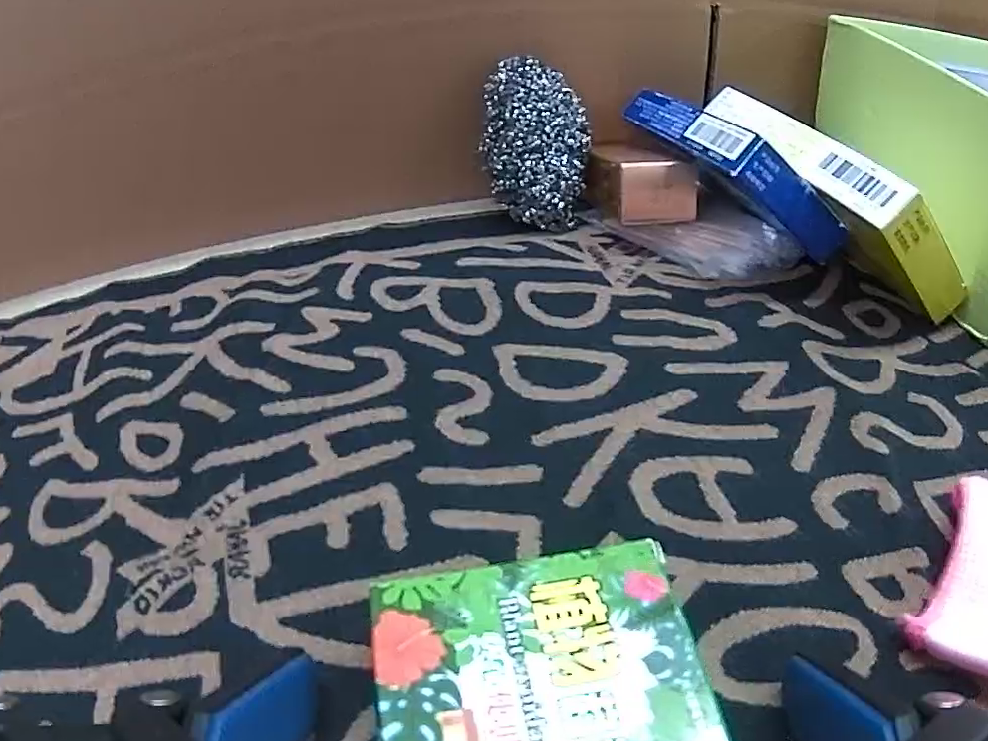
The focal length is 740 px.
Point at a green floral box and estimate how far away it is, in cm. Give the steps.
Position in the image: (545, 693)
Endpoints: (378, 734), (710, 679)
Span in pixels = sqrt((710 - 378)^2 + (734 - 679)^2) = 337 px
True span ≈ 5.8 cm
Depth = focal length * true span / span in pixels = 740 * 5.8 / 337 = 12.7 cm
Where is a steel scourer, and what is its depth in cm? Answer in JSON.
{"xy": [534, 140], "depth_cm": 27.8}
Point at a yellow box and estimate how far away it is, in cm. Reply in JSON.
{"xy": [863, 205], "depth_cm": 21.7}
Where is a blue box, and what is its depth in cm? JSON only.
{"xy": [730, 161], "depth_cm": 22.6}
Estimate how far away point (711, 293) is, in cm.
26.3
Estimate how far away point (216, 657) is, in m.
0.154
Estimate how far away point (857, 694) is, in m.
0.106
